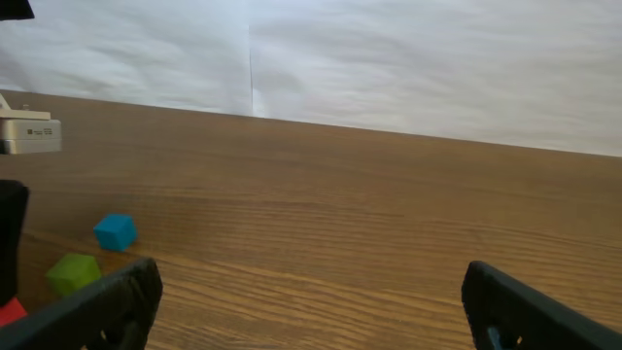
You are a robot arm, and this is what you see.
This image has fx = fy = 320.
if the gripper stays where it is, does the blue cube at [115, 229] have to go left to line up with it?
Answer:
No.
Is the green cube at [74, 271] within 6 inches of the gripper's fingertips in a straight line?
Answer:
No.
